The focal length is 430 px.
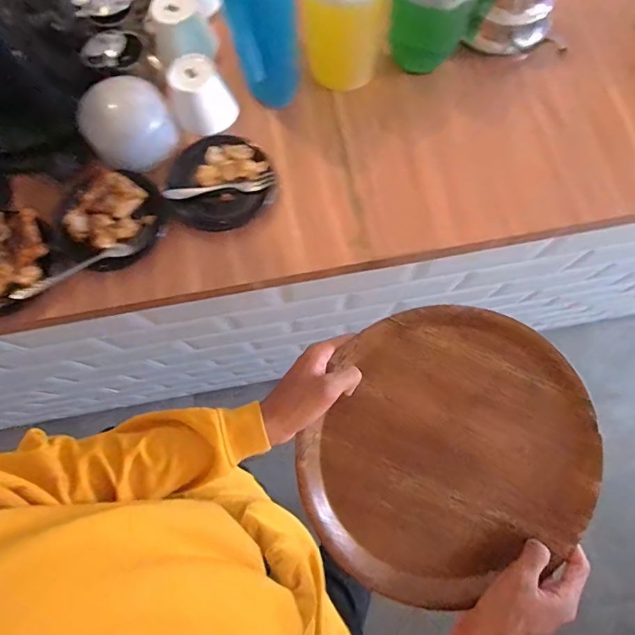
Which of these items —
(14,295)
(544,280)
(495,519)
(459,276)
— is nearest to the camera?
(495,519)

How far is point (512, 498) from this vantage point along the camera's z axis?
1.426ft

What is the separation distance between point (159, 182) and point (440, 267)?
16.11 inches

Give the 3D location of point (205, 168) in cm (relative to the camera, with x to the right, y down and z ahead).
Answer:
(-14.7, -19.5, 56.0)

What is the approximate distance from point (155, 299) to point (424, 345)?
34.0 centimetres

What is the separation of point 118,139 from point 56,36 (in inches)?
10.84

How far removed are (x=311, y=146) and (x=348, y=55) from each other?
0.402ft

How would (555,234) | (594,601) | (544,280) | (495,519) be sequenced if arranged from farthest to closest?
(594,601), (544,280), (555,234), (495,519)

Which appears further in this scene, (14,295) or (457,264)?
(457,264)

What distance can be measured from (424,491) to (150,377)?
779mm

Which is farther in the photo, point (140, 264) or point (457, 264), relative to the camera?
point (457, 264)

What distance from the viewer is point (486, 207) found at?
56.6 cm

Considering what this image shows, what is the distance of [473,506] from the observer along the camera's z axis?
44.0 cm

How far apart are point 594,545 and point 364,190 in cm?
146.5

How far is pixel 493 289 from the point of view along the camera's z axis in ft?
2.646

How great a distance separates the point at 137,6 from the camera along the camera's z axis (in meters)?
0.610

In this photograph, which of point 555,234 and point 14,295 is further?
point 555,234

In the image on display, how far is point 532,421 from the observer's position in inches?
16.93

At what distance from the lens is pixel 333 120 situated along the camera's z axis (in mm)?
606

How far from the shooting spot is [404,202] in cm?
57.2

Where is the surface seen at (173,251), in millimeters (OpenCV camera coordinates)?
(-186, -86, 551)

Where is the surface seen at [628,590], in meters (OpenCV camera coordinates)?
(0.936, 0.821, 1.289)

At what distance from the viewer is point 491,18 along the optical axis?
580 millimetres
